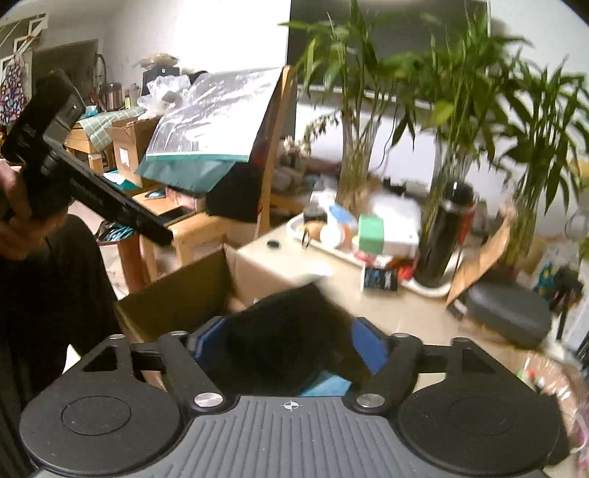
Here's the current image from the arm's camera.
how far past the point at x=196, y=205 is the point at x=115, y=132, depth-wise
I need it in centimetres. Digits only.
19.5

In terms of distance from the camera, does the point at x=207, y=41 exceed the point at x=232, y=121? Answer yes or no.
Yes

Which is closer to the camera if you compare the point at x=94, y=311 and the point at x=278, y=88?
point at x=94, y=311

